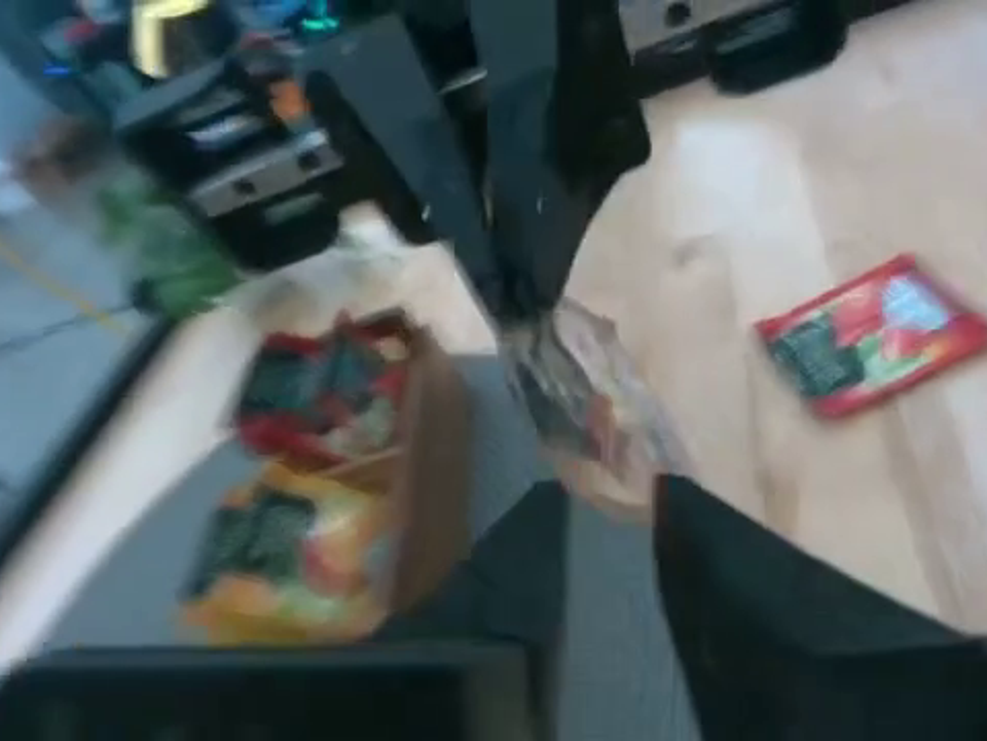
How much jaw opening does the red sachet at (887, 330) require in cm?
approximately 7.3 cm
